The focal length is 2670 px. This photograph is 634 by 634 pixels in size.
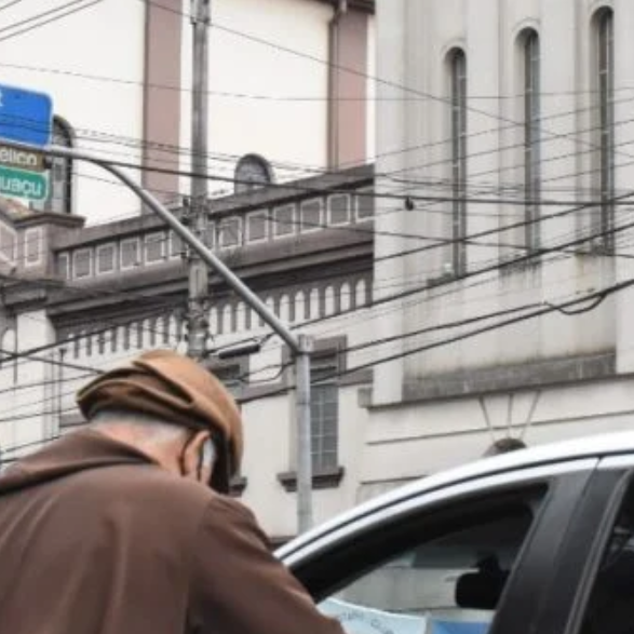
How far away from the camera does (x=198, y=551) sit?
3.81 m

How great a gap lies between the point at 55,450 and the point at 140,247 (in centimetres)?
3231

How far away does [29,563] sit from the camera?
381cm

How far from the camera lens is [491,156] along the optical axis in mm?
30821

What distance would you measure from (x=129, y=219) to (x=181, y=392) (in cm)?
3254

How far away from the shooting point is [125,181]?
24409mm

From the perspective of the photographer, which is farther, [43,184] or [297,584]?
[43,184]

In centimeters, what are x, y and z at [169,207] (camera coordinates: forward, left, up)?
(3811, 211, 156)

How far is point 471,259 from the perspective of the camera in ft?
102

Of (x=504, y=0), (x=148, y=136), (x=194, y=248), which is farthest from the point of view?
(x=148, y=136)

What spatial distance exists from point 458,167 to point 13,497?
2746 centimetres

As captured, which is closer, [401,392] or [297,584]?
[297,584]

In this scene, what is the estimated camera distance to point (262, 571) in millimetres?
3856

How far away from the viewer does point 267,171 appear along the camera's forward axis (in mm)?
42764

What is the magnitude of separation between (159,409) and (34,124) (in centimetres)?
2435

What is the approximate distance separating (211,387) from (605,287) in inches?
1001

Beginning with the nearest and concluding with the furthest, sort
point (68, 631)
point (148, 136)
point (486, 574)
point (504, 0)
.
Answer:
point (68, 631) → point (486, 574) → point (504, 0) → point (148, 136)

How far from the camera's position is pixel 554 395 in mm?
29530

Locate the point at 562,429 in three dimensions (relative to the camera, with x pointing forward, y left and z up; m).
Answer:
(29.09, -2.67, -1.22)

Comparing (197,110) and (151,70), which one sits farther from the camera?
(151,70)

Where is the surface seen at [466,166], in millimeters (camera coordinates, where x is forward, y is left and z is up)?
(31181, -1741, 1754)

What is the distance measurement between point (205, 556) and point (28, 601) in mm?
259

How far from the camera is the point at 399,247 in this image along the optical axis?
31841mm
